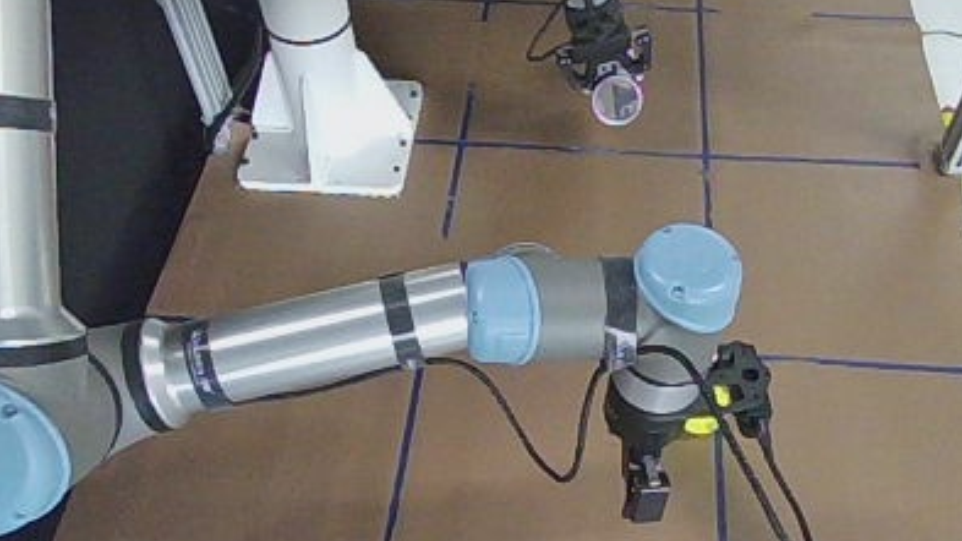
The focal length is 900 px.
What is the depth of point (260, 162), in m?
1.43
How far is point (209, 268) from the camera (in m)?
1.32
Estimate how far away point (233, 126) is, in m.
1.46
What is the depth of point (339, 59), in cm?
131.7
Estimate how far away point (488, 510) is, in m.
1.10
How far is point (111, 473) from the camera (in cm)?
112.1
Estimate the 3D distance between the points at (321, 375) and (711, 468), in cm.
56.2
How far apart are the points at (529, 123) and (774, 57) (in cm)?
47.3
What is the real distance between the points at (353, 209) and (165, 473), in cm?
49.4
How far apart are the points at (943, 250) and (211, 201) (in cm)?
111.3
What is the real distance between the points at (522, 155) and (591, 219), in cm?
17.6
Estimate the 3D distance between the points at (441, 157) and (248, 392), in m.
0.80
